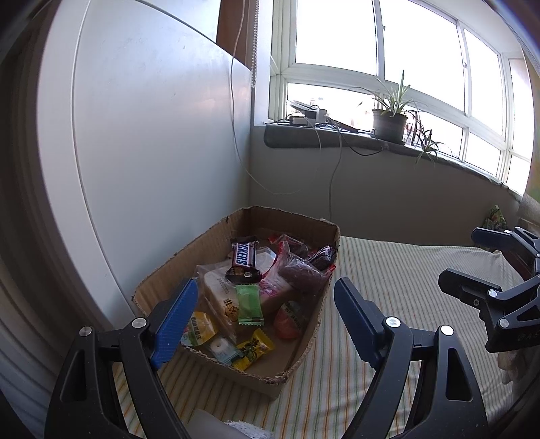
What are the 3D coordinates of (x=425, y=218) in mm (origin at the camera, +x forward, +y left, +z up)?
(662, -649, 22)

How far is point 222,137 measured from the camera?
438mm

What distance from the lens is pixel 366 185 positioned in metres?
0.659

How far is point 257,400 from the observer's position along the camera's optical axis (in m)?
0.138

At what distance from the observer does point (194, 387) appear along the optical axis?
5.64 inches

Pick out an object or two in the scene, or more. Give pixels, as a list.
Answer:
- torn cardboard box (305, 341)

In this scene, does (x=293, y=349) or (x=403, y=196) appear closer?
(x=293, y=349)

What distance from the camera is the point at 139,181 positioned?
0.206m

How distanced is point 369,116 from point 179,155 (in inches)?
54.90

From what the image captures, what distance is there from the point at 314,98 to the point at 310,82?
12.3 centimetres

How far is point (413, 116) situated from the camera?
0.494 metres

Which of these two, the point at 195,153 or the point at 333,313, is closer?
the point at 333,313

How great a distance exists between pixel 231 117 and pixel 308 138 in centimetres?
28.1

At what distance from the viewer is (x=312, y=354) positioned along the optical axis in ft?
0.608

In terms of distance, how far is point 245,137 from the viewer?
608 mm

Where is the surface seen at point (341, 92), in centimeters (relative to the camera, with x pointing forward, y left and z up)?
(114.3, -51.6, 89.9)

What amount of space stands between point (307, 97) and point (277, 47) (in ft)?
1.409

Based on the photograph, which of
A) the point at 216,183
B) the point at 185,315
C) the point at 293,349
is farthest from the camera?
the point at 216,183
